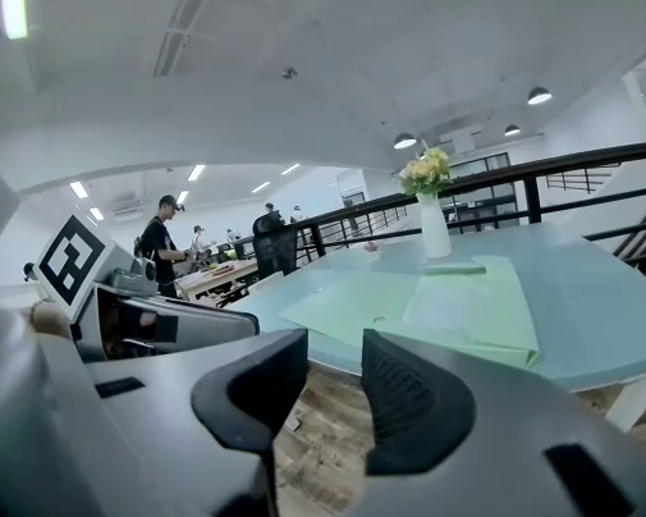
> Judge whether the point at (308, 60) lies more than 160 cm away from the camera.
yes
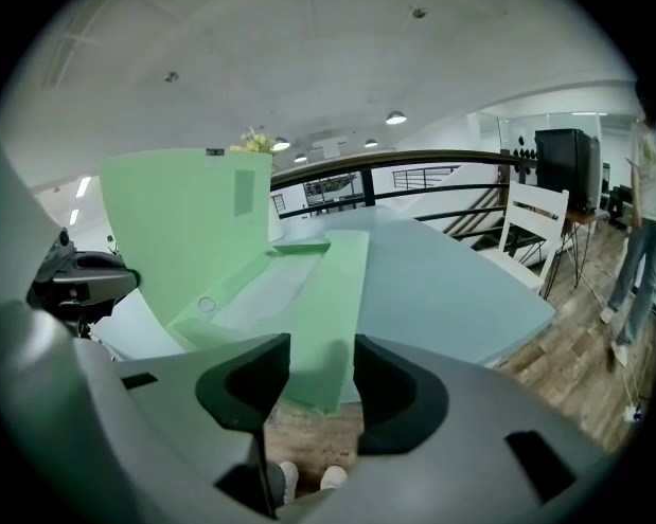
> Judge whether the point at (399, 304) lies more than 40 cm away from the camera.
no
